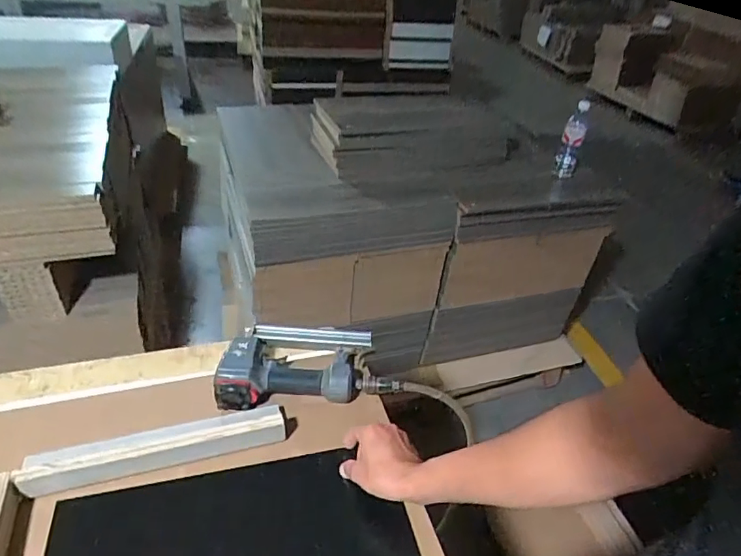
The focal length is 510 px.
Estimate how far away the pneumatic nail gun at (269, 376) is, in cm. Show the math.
Edges: (218, 362), (372, 351)
Actual span: about 24.1 cm
Span in pixels = sqrt((372 - 218)^2 + (362 - 351)^2) = 154 px
Depth = focal length * actual span / span in pixels = 510 * 24.1 / 154 = 79.8 cm
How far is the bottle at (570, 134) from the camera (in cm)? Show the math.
Edges: (584, 98), (560, 179)
Actual span: about 22.0 cm
Span in pixels = sqrt((584 - 560)^2 + (179 - 98)^2) = 84 px
Depth = focal length * actual span / span in pixels = 510 * 22.0 / 84 = 133.6 cm
